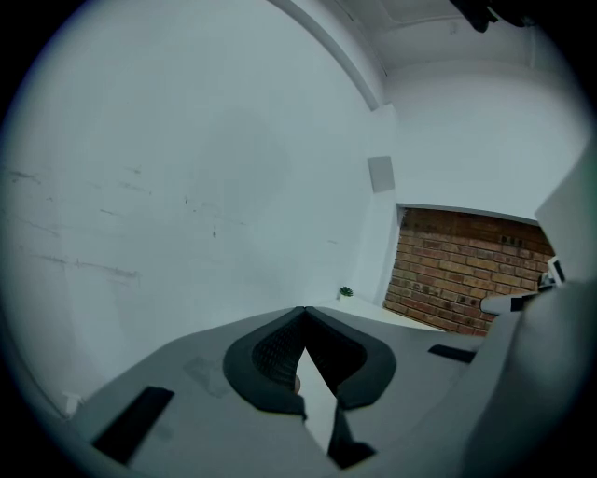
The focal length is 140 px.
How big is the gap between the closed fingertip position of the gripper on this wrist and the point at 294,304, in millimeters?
434

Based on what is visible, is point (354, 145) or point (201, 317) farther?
point (354, 145)

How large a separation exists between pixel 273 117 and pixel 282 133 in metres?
0.05

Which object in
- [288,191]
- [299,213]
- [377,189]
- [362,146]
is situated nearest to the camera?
[288,191]

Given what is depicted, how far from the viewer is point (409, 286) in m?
0.77

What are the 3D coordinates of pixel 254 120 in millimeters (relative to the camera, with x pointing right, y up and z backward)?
(-121, 311, -296)

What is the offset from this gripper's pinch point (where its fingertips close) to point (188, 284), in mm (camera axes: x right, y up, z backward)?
(-257, -47, -149)

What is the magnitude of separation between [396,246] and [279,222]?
0.88 metres

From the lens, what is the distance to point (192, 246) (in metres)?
0.26

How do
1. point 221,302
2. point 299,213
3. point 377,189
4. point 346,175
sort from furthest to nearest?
point 377,189, point 346,175, point 299,213, point 221,302

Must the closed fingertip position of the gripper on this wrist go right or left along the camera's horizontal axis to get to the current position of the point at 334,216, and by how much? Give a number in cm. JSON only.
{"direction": "right", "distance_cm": 13.7}

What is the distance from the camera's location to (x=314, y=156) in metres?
0.46

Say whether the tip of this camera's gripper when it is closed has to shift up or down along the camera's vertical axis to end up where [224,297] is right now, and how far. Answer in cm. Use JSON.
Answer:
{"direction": "down", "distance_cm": 9.4}

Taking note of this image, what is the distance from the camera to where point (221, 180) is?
281 millimetres

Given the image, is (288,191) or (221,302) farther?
(288,191)

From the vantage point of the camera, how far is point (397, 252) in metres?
0.87

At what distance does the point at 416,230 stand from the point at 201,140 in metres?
1.15

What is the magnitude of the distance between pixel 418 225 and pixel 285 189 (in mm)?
923

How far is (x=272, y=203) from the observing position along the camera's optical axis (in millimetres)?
383

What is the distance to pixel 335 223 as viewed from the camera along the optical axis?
1.977ft

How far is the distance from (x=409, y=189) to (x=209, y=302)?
109.3 centimetres

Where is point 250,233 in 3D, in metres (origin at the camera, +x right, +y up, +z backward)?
(-0.129, 0.014, -0.351)

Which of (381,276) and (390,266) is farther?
(390,266)

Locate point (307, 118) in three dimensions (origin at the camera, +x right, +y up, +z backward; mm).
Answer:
(24, 431, -409)

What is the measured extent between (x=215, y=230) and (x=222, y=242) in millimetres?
32

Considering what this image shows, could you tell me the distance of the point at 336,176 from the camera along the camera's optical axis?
56.4 centimetres

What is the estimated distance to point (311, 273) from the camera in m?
0.54
